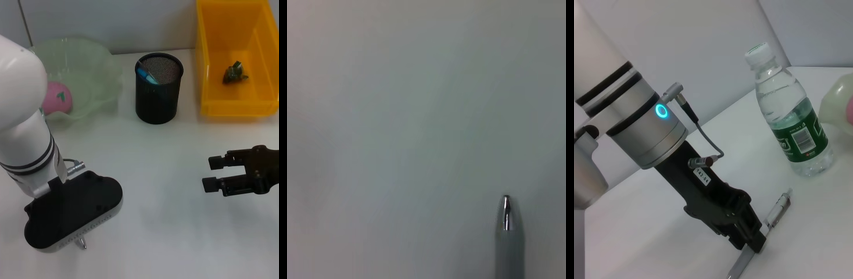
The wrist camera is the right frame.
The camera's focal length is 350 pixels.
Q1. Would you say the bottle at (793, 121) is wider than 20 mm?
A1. Yes.

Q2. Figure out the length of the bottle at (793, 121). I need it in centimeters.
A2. 17.7 cm.

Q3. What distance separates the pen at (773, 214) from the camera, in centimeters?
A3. 42.0 cm.

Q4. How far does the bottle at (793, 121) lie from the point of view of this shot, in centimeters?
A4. 41.9 cm.

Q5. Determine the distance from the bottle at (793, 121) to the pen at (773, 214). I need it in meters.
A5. 0.114 m.

